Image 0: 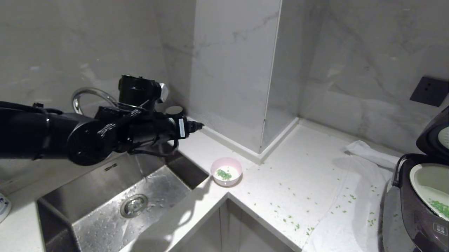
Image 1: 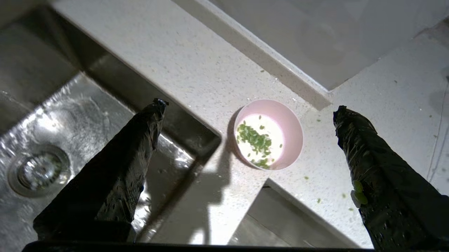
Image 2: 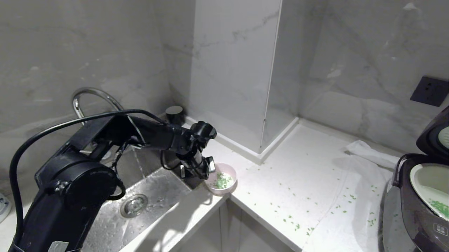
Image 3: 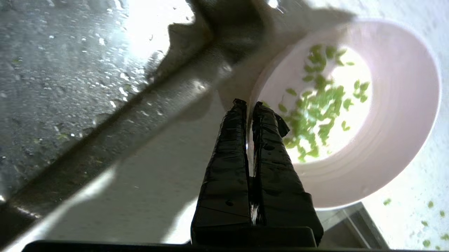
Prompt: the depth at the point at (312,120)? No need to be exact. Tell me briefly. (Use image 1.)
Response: Somewhere near 18 in.

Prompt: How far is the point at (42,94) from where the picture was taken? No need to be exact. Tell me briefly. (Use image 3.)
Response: 6 in from the camera.

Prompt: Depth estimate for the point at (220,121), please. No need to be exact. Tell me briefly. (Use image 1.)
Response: About 16 in.

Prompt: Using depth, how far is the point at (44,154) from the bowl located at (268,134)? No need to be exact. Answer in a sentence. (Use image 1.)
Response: It's about 19 in.

